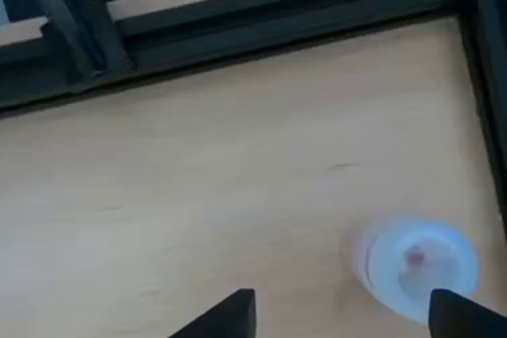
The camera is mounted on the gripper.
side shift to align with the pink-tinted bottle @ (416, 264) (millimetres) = right by 23
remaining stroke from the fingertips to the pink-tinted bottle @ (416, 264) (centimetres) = 2.8
